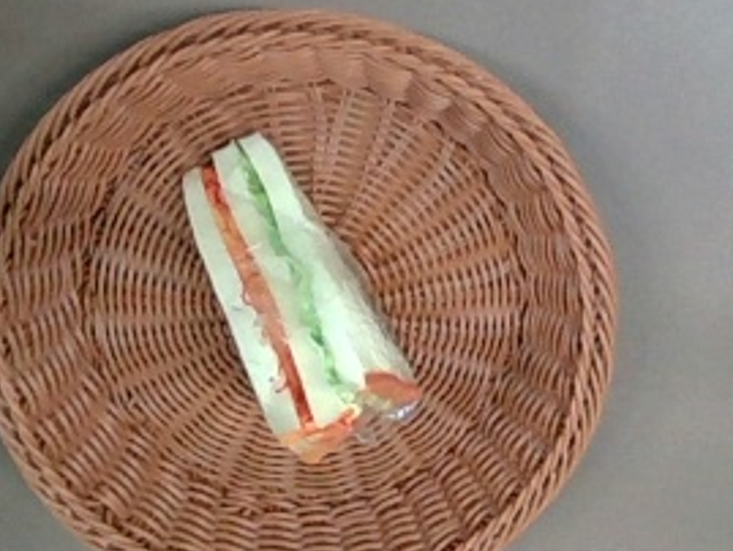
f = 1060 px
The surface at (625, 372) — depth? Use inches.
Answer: Somewhere near 21.9 inches.
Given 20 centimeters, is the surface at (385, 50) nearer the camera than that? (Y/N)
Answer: N.
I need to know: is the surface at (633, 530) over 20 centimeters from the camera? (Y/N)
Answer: Y.
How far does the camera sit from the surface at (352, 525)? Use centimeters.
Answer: About 55.6 centimeters.
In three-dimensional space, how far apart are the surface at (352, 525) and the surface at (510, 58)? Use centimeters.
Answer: Roughly 24.8 centimeters in a straight line.
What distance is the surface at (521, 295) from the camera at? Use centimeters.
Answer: 52.6 centimeters from the camera.
